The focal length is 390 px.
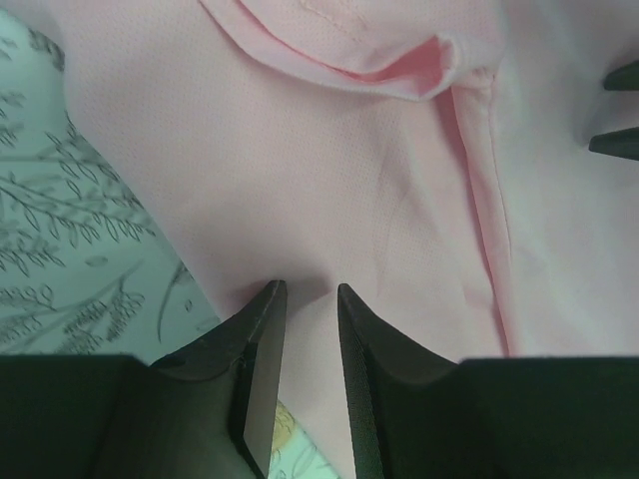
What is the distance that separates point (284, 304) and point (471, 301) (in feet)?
0.347

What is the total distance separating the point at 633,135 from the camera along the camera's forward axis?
0.549ft

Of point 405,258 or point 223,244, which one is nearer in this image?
point 223,244

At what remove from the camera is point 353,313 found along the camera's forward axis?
4.22 inches

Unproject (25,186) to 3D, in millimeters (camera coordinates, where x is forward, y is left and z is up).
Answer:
(110, 81, 16)

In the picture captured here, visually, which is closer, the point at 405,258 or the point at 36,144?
the point at 36,144

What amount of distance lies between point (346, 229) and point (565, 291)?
16.3 cm

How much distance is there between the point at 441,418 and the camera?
39 millimetres

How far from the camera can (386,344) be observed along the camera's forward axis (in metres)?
0.086

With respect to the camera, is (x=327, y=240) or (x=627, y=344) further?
(x=627, y=344)

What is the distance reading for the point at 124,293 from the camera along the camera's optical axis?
129 mm

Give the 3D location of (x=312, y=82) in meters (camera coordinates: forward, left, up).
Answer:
(0.130, 0.000, 0.054)

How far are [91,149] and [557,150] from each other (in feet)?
0.670

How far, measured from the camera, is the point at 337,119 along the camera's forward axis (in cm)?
14.2

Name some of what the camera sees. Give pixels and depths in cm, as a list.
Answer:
- pink cloth (328, 180): 14.7 cm

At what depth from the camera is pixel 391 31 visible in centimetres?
13.8

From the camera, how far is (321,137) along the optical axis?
142 mm

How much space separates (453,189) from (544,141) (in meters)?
0.058
